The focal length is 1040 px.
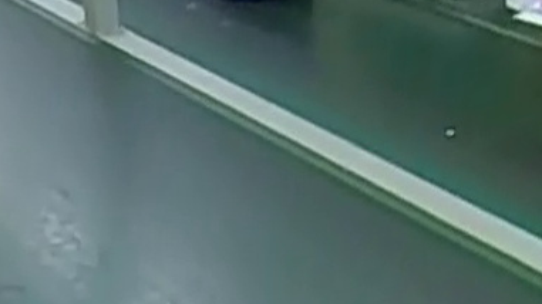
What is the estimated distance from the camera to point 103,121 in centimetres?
125.6

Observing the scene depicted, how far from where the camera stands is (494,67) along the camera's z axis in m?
1.423

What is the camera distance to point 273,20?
158.1 centimetres

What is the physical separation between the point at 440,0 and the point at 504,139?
227 millimetres

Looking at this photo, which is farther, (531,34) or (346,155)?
(531,34)

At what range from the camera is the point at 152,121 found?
1.236 meters

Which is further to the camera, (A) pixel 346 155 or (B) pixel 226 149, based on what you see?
(B) pixel 226 149

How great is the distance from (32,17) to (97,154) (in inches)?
9.83

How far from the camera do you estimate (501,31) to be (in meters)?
1.359

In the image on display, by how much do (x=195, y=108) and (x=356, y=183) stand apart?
329mm

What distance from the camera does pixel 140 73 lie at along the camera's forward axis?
126.0 centimetres

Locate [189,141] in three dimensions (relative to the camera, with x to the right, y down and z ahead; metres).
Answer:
(-0.094, -0.012, 1.222)

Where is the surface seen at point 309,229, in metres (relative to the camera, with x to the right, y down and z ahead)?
(0.036, 0.073, 0.972)

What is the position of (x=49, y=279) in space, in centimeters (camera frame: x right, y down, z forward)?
(-19.2, 11.1, 91.6)

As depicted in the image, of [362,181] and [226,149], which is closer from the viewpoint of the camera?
[362,181]

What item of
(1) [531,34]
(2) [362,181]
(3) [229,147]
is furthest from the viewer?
(1) [531,34]

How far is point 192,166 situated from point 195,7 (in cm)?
47.5

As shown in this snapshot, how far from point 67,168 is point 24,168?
93mm

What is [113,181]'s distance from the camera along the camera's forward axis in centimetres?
121.5

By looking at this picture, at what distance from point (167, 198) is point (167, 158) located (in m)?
0.054

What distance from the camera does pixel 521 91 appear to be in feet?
4.708

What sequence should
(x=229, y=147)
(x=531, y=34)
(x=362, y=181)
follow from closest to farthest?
(x=362, y=181) → (x=229, y=147) → (x=531, y=34)

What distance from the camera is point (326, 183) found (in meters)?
1.014
